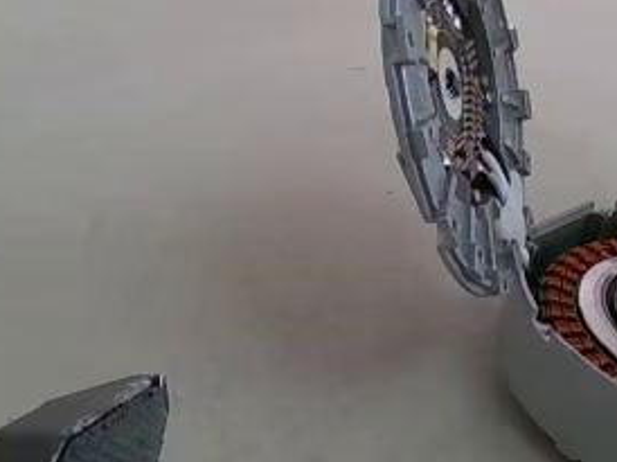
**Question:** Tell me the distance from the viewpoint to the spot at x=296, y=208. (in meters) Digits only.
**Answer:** 0.279

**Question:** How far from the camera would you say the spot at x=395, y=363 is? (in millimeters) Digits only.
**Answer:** 223

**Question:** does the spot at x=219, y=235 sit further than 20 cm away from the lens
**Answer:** yes

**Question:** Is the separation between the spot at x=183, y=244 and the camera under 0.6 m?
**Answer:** yes

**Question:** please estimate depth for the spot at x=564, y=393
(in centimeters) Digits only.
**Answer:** 19.4

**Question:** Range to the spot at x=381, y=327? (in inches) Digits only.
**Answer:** 9.3

